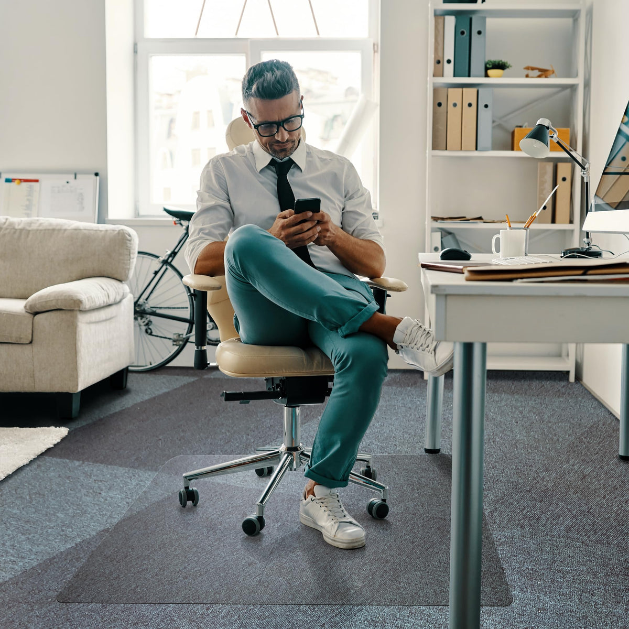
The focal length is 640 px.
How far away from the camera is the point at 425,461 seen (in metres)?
2.07

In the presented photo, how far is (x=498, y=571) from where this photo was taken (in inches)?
54.7

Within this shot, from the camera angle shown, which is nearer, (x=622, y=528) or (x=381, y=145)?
(x=622, y=528)

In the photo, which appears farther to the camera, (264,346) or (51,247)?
(51,247)

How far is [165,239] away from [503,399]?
201 centimetres

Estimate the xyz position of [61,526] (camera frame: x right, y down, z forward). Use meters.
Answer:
(-0.64, 0.54, 1.62)

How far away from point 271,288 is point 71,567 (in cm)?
76

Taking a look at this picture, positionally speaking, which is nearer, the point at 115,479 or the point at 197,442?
the point at 115,479

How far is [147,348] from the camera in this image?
3.68 meters

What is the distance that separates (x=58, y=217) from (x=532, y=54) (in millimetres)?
2761

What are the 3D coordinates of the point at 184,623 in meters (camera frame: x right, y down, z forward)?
(-0.25, 0.58, 1.21)

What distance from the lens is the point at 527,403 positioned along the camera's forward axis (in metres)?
2.81

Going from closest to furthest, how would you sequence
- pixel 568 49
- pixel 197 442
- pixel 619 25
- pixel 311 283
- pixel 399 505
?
pixel 311 283 < pixel 399 505 < pixel 197 442 < pixel 619 25 < pixel 568 49

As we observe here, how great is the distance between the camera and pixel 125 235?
9.61 feet

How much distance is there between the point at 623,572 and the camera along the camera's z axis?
138 cm

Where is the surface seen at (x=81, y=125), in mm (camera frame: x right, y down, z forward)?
(-1297, -1055, 3559)

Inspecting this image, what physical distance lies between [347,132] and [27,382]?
202cm

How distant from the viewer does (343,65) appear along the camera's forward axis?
3.72m

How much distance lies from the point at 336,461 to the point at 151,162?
2965 mm

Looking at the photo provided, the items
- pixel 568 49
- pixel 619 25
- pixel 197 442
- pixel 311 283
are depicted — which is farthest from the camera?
pixel 568 49

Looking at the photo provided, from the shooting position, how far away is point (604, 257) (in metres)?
2.09

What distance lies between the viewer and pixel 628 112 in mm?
1585

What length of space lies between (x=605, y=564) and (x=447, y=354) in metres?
0.62
